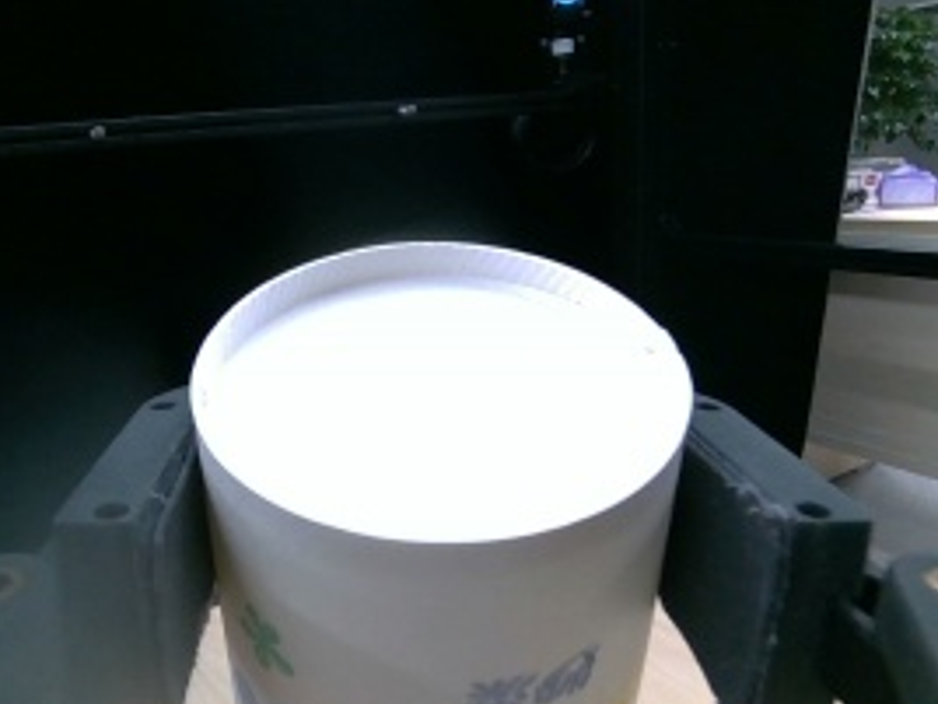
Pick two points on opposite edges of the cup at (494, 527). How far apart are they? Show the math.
Actual size: about 4.7 cm
Endpoints: (211, 527), (666, 527)
Size in the image = 666 - 211 = 455 px
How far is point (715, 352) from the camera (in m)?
1.405
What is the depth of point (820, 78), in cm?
115.8
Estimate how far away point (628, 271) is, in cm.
145.5
